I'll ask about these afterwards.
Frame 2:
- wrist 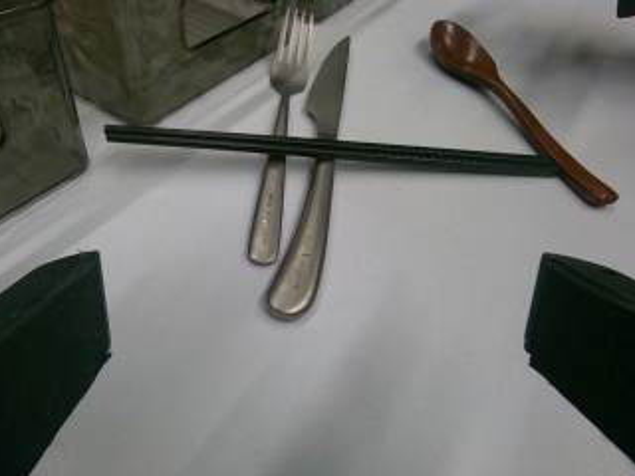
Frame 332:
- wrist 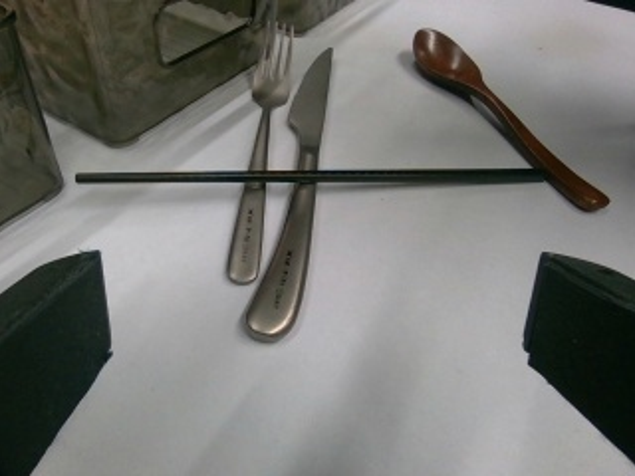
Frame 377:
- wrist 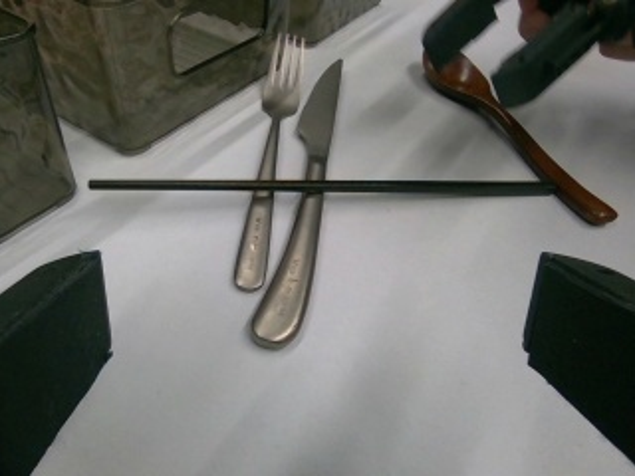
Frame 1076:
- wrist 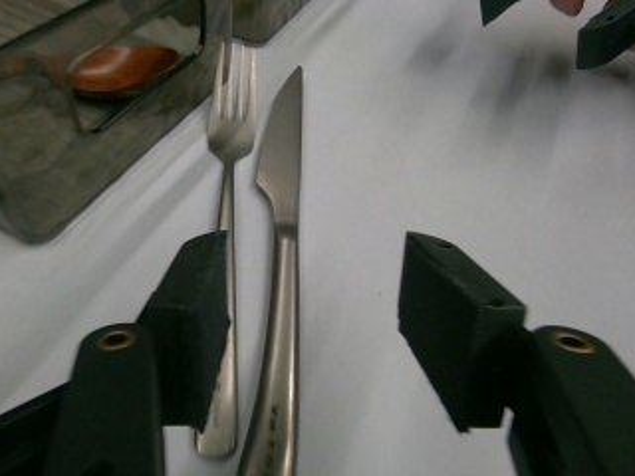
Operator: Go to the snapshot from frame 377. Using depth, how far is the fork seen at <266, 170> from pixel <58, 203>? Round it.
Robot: 10 cm.
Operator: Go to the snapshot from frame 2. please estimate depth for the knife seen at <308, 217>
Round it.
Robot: 20 cm.
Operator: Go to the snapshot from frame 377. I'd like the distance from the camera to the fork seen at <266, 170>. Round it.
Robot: 23 cm.
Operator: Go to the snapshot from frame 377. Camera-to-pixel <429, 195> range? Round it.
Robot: 24 cm.
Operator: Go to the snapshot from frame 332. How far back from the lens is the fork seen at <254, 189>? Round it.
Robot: 21 cm.
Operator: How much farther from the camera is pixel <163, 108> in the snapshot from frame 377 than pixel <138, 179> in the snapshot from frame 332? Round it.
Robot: 3 cm.
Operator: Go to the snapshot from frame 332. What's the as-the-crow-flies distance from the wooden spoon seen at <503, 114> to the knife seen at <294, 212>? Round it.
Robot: 16 cm.
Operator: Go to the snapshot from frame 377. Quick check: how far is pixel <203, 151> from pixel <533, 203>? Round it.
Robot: 18 cm.
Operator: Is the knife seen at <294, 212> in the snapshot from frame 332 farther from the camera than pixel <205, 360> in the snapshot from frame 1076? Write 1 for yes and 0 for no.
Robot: 1
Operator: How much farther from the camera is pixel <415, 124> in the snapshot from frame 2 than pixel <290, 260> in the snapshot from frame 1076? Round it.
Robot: 9 cm.
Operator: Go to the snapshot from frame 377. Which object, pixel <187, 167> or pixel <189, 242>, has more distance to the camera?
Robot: Pixel <187, 167>.
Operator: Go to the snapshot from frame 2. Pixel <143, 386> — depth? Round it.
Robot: 14 cm.
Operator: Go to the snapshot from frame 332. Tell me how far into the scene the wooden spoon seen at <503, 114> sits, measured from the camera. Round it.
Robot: 28 cm.
